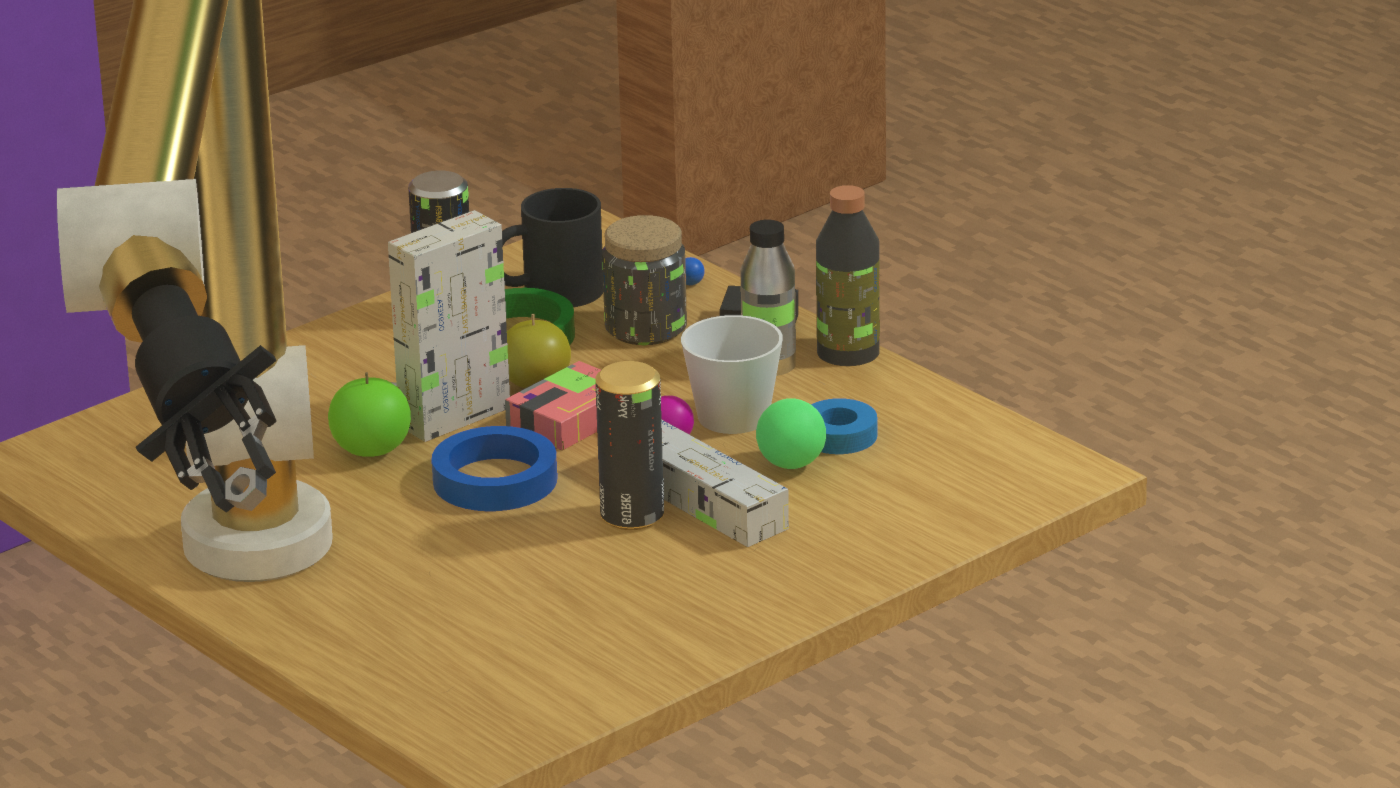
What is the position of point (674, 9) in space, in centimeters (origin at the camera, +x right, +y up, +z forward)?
(-3.3, 50.5, 579.9)

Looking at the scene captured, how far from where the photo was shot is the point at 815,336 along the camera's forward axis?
155.24 inches

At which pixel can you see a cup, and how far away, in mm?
(732,370), 3744 mm

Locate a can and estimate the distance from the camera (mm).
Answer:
[629,445], 3601 mm

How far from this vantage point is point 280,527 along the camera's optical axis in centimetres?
359.0

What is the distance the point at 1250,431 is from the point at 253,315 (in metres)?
2.263

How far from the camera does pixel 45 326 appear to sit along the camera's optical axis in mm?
5244

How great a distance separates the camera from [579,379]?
12.535 ft

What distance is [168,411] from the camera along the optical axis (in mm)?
3130

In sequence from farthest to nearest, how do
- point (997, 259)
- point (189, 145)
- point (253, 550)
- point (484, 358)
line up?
1. point (997, 259)
2. point (484, 358)
3. point (253, 550)
4. point (189, 145)

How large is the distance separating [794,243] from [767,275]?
219.5 centimetres

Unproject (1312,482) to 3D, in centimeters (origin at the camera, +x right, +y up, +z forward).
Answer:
(75.0, -10.8, 540.6)

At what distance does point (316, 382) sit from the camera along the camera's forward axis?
3.887 m

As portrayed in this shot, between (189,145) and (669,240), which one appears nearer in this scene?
(189,145)

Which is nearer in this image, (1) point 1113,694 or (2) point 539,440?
(2) point 539,440

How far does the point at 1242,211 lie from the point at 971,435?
2381 mm

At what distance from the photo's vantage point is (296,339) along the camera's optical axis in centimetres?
396.0

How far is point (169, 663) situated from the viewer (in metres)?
5.091

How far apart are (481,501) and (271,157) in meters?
0.355
